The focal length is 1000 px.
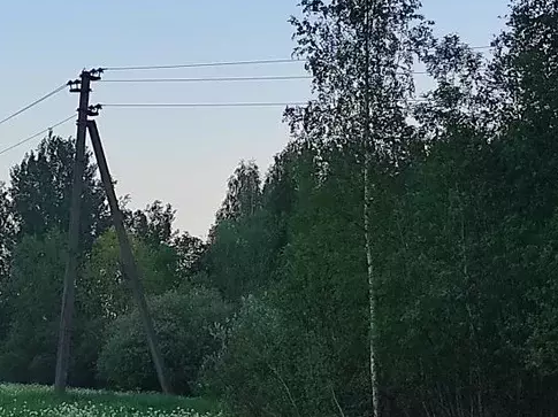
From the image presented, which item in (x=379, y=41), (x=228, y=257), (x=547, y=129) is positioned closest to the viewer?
(x=547, y=129)

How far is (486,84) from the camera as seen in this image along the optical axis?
58.8ft

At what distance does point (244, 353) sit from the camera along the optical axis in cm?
2072

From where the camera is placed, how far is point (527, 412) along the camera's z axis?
18378 millimetres

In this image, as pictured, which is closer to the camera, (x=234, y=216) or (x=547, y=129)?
(x=547, y=129)

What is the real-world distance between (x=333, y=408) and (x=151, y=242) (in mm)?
60632

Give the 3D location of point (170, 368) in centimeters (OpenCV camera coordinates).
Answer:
(-464, 684, 4293)

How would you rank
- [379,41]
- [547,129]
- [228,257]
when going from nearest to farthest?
[547,129], [379,41], [228,257]

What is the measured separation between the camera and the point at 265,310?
2416 centimetres

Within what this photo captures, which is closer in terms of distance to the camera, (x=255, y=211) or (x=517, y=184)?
(x=517, y=184)

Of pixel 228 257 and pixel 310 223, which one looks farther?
pixel 228 257

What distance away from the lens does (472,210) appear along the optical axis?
59.1ft

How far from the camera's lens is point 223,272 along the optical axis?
62875mm

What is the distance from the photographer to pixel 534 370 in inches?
681

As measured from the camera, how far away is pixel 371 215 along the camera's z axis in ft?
64.2

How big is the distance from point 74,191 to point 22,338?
103 feet

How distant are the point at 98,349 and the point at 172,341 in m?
11.1

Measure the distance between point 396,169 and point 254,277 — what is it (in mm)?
39228

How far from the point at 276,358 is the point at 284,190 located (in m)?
29.6

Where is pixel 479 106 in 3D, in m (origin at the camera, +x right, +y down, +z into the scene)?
(3.50, -1.81, 18.06)

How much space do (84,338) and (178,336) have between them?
12289 mm

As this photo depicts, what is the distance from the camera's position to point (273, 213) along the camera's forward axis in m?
53.2

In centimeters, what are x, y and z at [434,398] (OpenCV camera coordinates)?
(286, 352, 1919)
